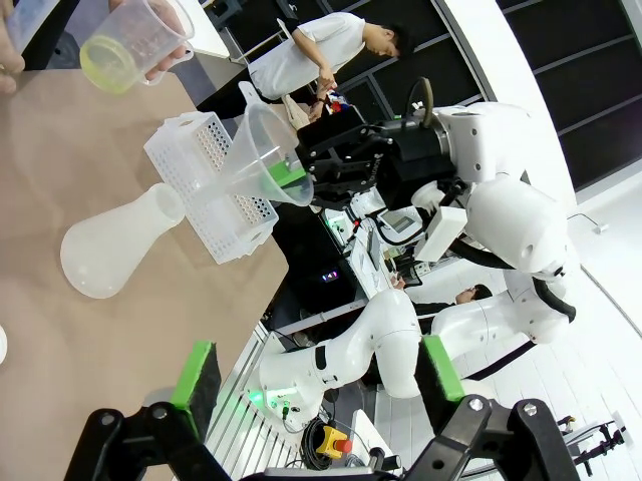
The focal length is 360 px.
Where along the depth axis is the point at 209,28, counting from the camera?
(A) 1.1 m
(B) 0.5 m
(A) 1.1 m
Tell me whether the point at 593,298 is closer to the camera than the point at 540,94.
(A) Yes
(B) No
(A) Yes
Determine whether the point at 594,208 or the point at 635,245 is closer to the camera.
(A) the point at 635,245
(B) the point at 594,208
(A) the point at 635,245
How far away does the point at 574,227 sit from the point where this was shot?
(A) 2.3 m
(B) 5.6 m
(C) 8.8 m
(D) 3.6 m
(D) 3.6 m
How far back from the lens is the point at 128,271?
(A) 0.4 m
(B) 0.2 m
(A) 0.4 m
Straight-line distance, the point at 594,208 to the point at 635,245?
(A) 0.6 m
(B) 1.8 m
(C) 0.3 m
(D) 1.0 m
(D) 1.0 m
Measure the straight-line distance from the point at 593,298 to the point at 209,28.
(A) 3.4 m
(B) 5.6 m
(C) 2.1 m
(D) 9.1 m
(A) 3.4 m
